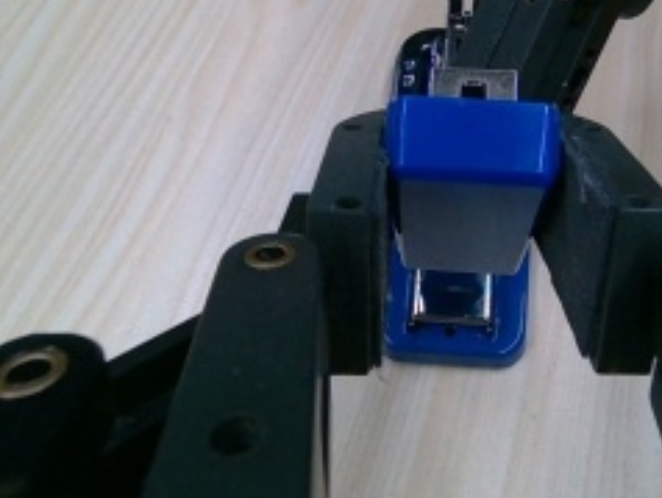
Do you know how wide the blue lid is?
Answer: 11 mm.
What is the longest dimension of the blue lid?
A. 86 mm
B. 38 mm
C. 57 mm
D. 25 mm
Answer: D.
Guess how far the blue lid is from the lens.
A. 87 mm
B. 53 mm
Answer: A.
